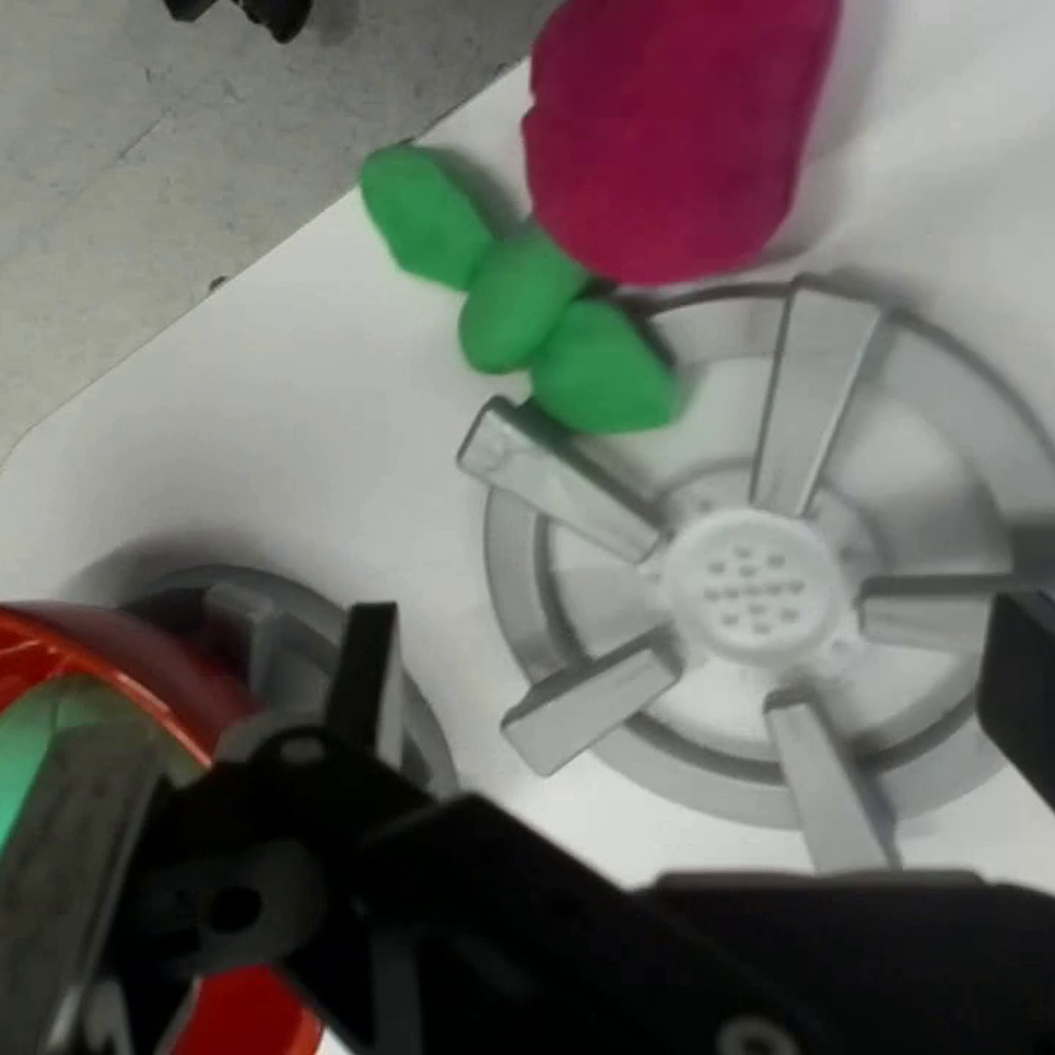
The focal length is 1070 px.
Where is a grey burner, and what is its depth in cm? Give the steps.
Position in the image: (755, 585)
Edges: (509, 737), (1039, 433)
Apparent size = sqrt((1039 - 509)**2 + (737 - 433)**2) = 611 px
Real size ~ 13.9 cm
Depth = focal length * real size / apparent size = 1070 * 13.9 / 611 = 24.3 cm
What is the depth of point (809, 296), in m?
0.204
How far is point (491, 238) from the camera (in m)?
0.235
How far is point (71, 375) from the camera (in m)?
0.911
